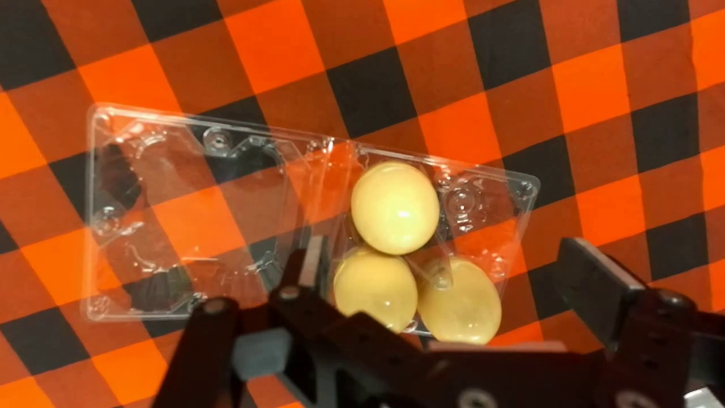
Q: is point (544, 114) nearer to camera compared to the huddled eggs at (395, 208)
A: No.
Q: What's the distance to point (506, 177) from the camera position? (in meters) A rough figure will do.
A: 0.25m.
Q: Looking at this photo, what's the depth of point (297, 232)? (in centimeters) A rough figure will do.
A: 25cm.
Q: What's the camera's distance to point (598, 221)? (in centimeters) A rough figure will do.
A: 27cm.
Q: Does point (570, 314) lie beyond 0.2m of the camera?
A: Yes.
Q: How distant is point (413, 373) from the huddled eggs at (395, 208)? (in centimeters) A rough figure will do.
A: 12cm.
